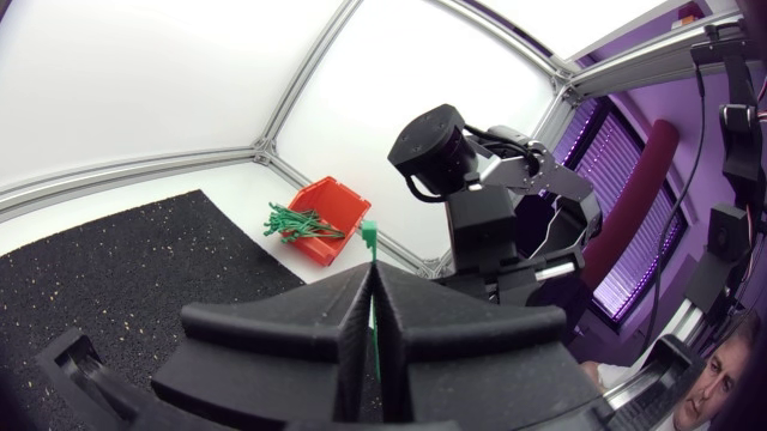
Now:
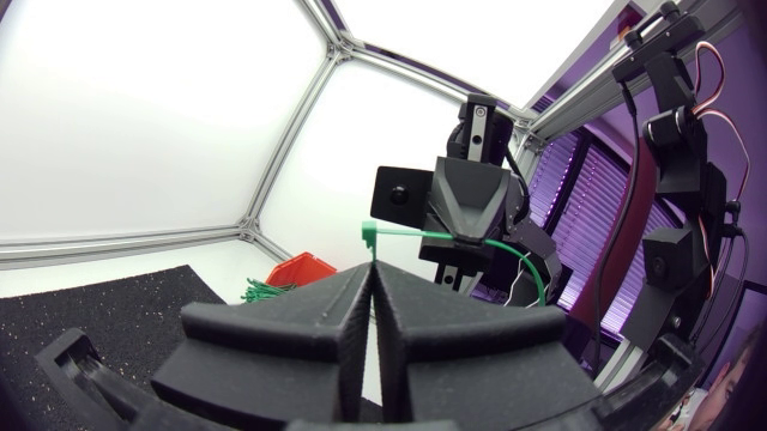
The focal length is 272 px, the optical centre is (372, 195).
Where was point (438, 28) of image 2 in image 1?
out of view
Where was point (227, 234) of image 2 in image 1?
[240, 155]
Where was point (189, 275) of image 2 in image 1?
[202, 201]
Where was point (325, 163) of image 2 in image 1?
[354, 84]
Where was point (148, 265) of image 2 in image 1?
[154, 192]
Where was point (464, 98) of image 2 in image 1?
[507, 38]
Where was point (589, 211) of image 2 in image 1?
[597, 177]
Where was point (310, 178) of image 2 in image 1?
[336, 100]
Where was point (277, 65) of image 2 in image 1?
out of view
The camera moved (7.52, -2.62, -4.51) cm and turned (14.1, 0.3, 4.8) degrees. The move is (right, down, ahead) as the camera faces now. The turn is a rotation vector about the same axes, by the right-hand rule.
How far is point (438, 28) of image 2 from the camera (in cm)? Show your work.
Same point in image 1: out of view, so can't triangulate
Depth by eye ≈ 54.5 cm
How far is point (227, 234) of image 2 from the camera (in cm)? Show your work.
Same point in image 1: (240, 155)
Lens distortion: too large to triangulate
Depth by eye ≈ 79.4 cm
